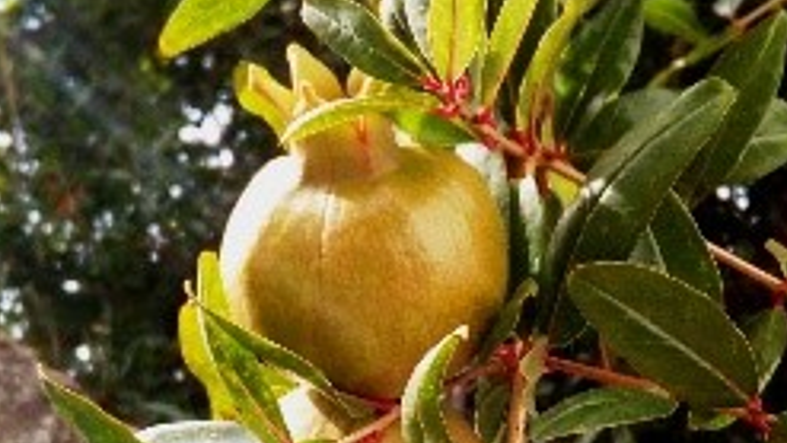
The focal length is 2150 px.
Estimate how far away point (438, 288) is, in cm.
57.8
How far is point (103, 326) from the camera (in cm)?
162.8
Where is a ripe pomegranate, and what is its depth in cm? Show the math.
Pixel: (361, 246)
Opposite edges: (266, 78), (469, 348)
Size in the image = sqrt((469 - 266)^2 + (348 - 78)^2) = 338 px
Actual size: about 9.2 cm
Distance from the camera = focal length * actual size / size in the image = 2150 * 9.2 / 338 = 58.5 cm
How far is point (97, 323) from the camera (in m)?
1.633
